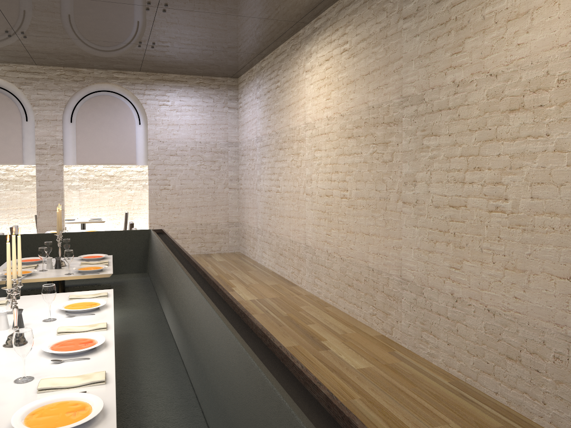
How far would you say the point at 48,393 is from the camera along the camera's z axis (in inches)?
82.7

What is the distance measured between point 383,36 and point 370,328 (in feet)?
10.3

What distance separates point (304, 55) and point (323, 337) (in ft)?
13.4

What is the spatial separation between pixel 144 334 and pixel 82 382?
68.8 inches

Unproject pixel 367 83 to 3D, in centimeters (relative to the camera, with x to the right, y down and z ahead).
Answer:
(91, -121, 546)

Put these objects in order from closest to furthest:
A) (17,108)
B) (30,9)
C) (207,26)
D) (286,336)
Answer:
(286,336)
(30,9)
(207,26)
(17,108)

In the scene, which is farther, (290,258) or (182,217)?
(182,217)

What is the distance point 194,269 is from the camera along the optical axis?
3988 mm

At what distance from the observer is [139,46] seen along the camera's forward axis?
26.8 ft

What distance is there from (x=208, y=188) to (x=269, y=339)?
28.9ft

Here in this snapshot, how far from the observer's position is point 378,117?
5258mm

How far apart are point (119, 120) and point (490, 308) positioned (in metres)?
8.50

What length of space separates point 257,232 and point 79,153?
3943mm

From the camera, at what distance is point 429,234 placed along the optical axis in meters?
4.45

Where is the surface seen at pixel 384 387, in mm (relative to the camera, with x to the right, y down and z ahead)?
(786, 1544, 3924)

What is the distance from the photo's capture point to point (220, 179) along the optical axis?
35.6 feet

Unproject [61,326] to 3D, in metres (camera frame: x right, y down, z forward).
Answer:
(-1.35, 0.81, 2.99)

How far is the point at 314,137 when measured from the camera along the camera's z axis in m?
6.90

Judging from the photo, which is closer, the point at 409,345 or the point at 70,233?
the point at 409,345

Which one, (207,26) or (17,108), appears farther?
(17,108)

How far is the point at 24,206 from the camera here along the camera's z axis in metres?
10.9

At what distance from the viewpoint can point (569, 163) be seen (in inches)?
121

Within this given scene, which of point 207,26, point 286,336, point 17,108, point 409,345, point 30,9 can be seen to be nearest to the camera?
point 409,345
